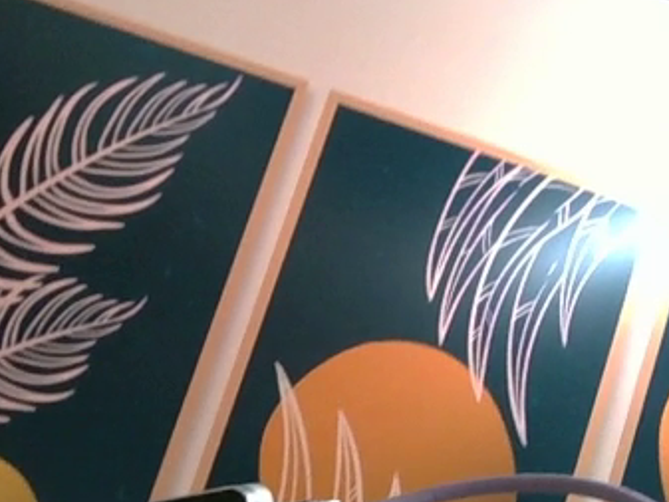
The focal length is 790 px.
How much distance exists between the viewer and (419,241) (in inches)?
28.59

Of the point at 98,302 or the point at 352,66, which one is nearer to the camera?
the point at 98,302

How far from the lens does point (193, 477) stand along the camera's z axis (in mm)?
673

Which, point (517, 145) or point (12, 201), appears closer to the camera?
point (12, 201)

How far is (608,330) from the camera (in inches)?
28.83

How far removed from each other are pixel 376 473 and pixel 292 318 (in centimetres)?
15.5

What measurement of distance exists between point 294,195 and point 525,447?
30.7cm

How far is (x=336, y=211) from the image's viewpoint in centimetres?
72.2

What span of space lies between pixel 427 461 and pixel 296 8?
43.3cm

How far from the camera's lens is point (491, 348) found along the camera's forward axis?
2.357ft

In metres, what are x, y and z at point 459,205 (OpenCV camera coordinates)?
(0.113, -0.041, 0.735)

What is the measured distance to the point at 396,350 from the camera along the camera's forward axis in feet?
2.326

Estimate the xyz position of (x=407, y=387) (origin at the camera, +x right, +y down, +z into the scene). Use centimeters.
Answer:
(6.5, 12.3, 70.5)

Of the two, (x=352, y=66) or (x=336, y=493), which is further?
(x=352, y=66)

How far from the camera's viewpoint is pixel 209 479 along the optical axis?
2.211 feet

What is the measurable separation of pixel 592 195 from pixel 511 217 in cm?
8.0

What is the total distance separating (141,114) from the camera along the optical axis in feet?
2.350

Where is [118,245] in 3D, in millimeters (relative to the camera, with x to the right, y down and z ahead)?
(-195, -5, 696)

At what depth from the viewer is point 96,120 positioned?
0.711m

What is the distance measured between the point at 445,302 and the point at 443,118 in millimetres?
172

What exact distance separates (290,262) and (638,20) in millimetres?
405
